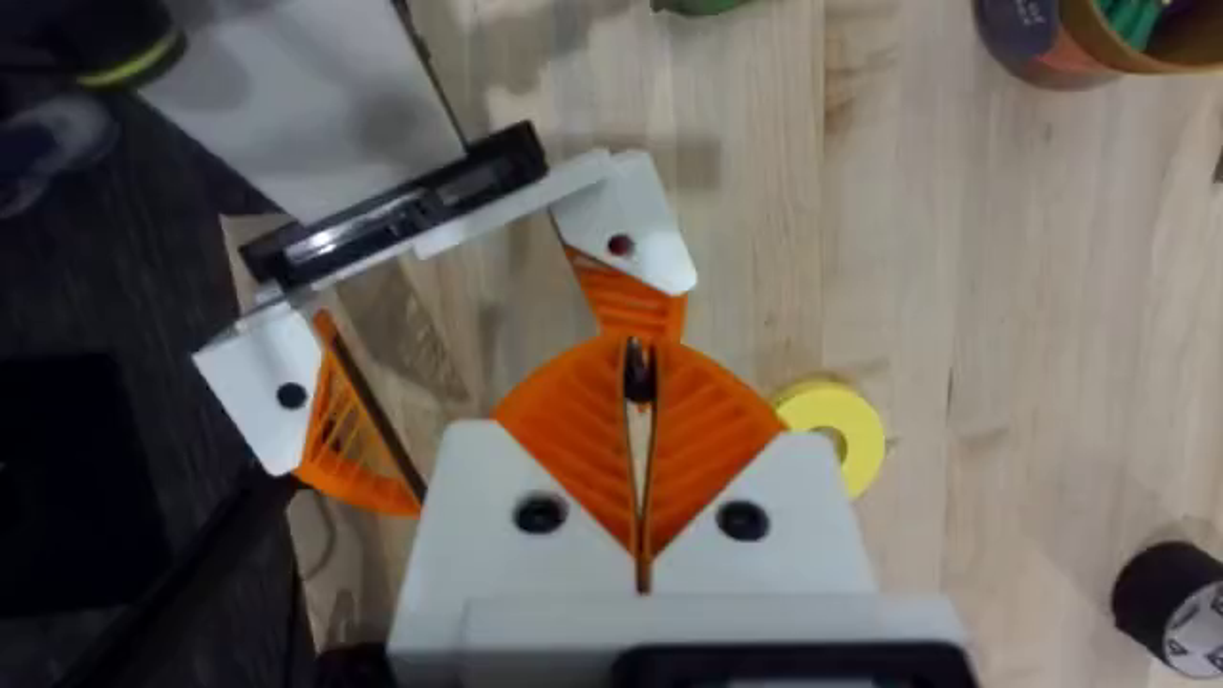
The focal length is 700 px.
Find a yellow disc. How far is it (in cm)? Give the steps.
Location: (822, 404)
Opposite edges: (799, 382), (878, 471)
Apparent span = √((878 − 799)² + (471 − 382)²) = 119 px
Actual span ≈ 8.3 cm
Depth = focal length × actual span ÷ apparent span = 700 × 8.3 ÷ 119 = 48.8 cm
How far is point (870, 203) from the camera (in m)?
0.441
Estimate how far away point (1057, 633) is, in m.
0.544
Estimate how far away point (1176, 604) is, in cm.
49.5
